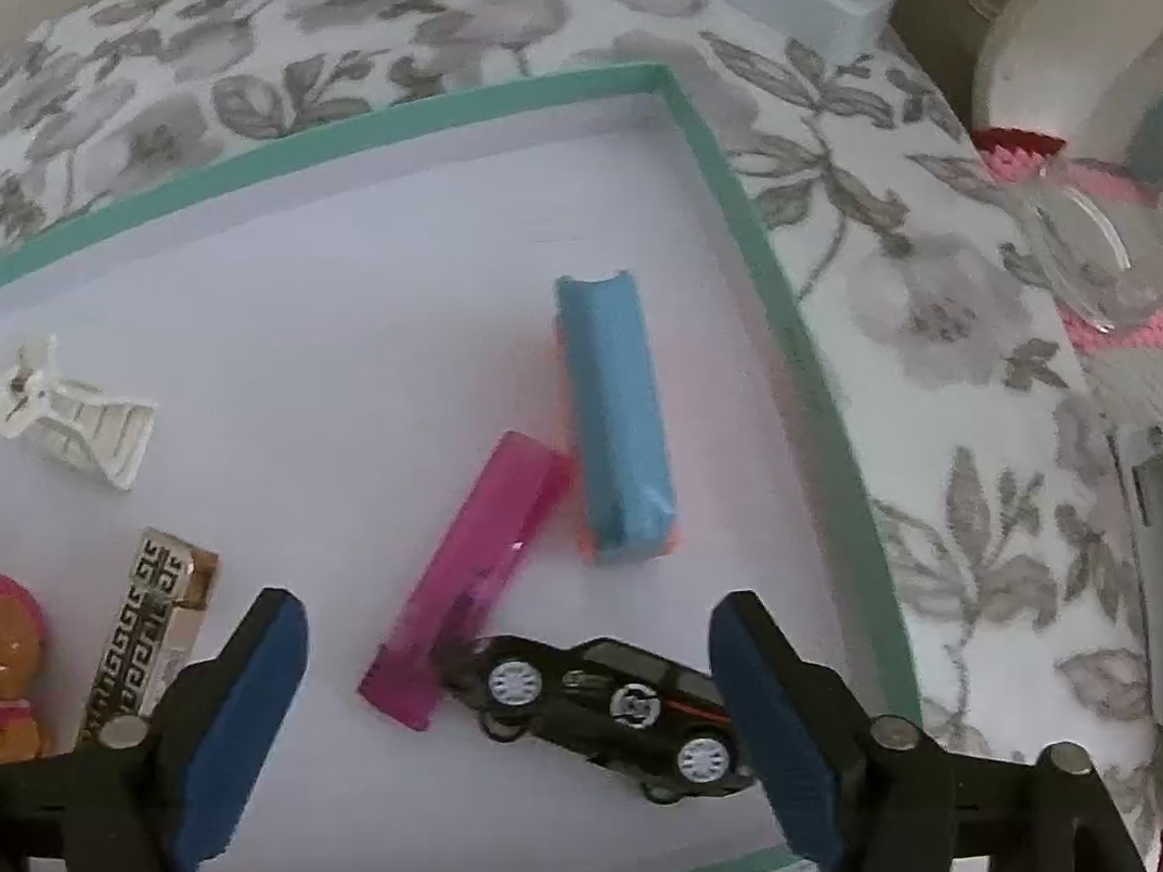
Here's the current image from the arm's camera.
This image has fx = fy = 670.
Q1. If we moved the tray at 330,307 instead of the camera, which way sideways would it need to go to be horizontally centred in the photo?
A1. right

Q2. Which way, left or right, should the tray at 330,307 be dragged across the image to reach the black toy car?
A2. right

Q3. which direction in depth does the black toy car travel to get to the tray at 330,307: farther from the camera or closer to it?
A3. farther

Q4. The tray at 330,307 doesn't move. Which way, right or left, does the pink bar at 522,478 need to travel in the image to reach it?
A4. left

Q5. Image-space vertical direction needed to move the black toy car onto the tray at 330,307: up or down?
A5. up

